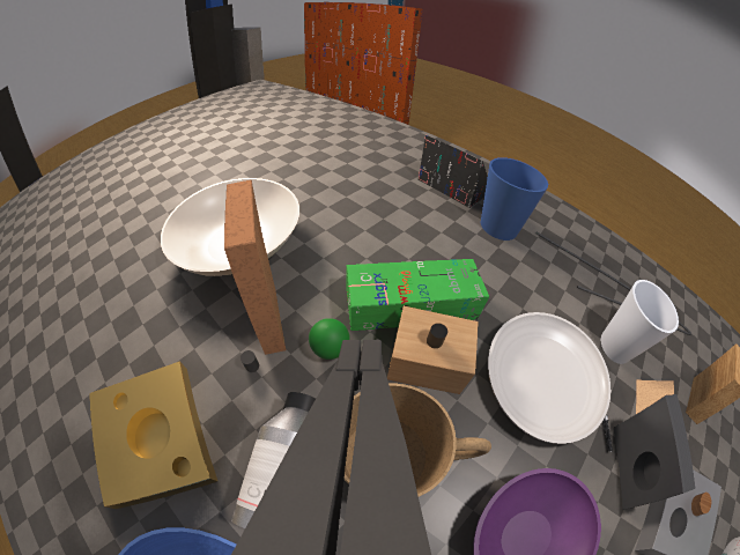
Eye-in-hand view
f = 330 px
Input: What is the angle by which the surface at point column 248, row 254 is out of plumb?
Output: 0 degrees
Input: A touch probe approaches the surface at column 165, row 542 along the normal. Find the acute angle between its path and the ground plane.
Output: 31 degrees
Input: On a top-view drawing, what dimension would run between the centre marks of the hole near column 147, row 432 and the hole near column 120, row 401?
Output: 1.9 inches
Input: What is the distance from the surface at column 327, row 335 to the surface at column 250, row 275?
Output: 3.8 inches
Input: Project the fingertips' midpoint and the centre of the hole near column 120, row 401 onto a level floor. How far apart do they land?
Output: 9.2 inches
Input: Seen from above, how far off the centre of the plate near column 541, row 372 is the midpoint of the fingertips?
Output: 8.2 inches
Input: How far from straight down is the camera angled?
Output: 42 degrees
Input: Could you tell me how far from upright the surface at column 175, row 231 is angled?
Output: 36 degrees
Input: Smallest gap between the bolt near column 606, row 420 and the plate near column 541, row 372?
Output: 0.4 inches
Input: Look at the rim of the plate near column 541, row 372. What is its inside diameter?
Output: 5.8 inches
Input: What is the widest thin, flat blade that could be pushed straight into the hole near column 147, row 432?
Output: 2.0 inches
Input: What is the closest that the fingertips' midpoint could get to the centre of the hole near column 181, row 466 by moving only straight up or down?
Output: 6.1 inches
